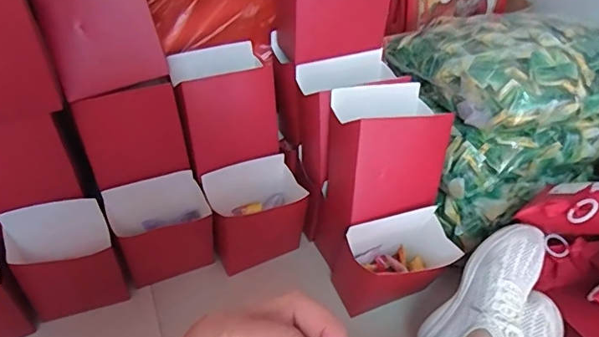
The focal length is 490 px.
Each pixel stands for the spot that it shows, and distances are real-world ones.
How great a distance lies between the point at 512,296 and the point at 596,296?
0.139 metres

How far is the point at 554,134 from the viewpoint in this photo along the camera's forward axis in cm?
82.6

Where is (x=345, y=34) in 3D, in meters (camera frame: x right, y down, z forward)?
(0.068, -0.202, 0.761)

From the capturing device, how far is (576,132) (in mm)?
831

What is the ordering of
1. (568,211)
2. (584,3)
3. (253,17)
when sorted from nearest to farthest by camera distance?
(568,211) → (253,17) → (584,3)

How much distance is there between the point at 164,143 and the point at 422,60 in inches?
18.30

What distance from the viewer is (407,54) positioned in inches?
36.22

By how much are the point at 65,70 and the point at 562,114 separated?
741mm

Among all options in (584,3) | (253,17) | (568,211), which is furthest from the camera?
(584,3)

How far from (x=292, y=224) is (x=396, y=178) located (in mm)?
205

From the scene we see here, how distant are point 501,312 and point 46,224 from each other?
687 millimetres

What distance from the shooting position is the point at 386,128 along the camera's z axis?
2.296ft

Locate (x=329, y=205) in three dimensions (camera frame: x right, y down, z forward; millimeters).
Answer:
(47, 61, 801)

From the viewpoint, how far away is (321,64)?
2.578 ft

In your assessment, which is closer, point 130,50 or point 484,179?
point 130,50

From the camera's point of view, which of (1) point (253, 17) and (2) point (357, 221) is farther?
(1) point (253, 17)

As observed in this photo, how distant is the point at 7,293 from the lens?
0.684 m

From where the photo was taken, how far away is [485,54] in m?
0.808

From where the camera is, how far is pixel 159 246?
0.766m

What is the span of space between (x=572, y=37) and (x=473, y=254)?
0.427m

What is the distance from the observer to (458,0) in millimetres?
1046

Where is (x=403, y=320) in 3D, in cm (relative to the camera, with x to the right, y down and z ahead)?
(18.2, 27.1, 86.7)

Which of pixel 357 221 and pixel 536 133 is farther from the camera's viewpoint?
pixel 536 133
